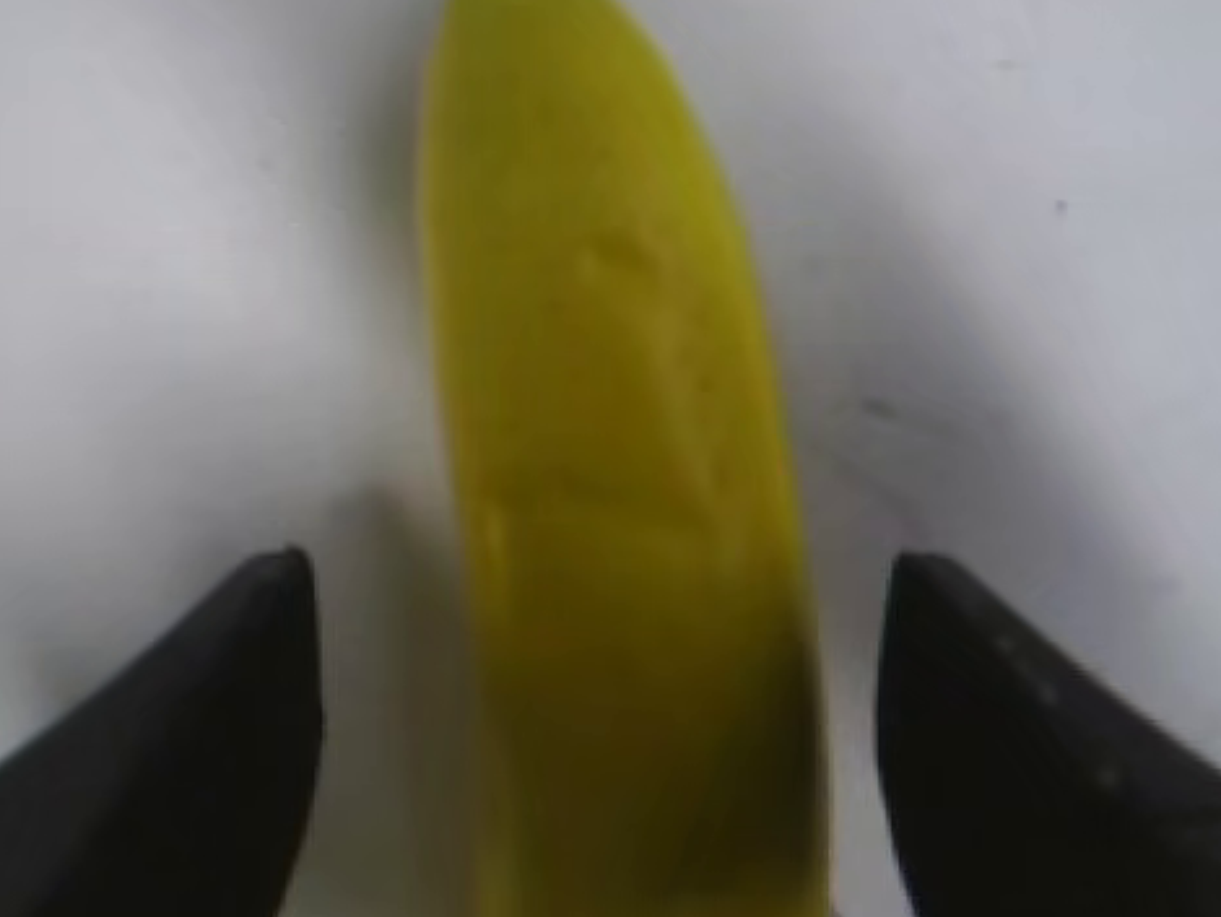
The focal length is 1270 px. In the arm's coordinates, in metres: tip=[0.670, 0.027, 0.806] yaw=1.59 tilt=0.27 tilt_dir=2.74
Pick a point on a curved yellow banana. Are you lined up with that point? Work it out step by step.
Curved yellow banana: at (622, 481)
Spot straight below the gripper: (599, 679)
Gap right in the image: about 0.001 m
Gap up in the image: about 0.021 m
Image right, in the arm's axes = (cos(yaw), sin(yaw)) = (cos(1.59), sin(1.59)) = (-0.019, 1.000)
Image up, in the arm's axes = (-sin(yaw), cos(yaw)) = (-1.000, -0.019)
Move = gap right * image right + gap up * image up = 0.001 * (-0.019, 1.000) + 0.021 * (-1.000, -0.019) = (-0.021, 0.001) m
Target = tip + move = (0.670, 0.027) + (-0.021, 0.001) = (0.649, 0.028) m
Distance to move = sqrt((-0.021)^2 + 0.001^2) = 0.021 m
Lined up (within 0.02 m)? 0.021 >= 0.02, so no
